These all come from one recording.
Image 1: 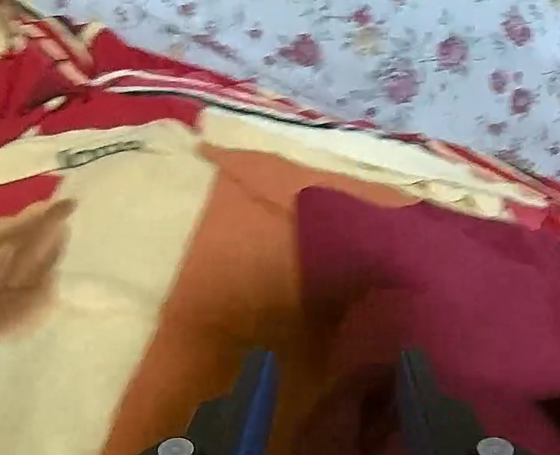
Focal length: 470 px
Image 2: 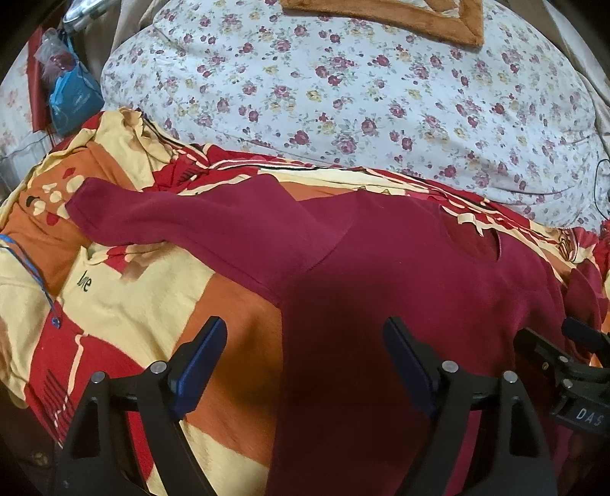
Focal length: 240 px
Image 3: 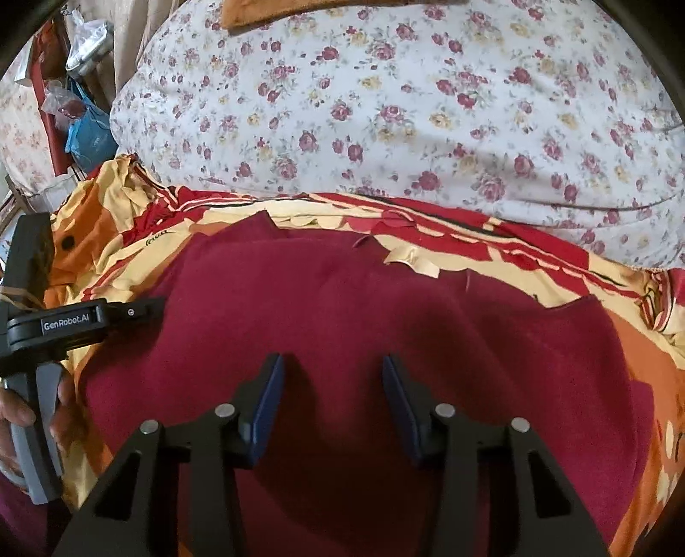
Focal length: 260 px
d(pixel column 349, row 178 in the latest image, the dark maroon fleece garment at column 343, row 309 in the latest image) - 21.8 cm.
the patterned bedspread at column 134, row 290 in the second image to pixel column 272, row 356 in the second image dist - 14.2 cm.
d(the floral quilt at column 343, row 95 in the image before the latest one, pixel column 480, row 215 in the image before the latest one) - 30.1 cm.
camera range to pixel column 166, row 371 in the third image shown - 12.6 cm.
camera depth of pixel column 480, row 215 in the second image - 30.6 cm.
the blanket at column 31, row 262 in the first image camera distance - 19.3 cm.
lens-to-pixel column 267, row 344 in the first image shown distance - 19.8 cm.
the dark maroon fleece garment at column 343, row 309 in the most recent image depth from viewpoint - 14.4 cm.
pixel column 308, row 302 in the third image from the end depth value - 21.7 cm.
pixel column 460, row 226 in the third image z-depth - 24.7 cm.
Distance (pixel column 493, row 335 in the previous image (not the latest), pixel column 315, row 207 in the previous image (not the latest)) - 21.8 cm.
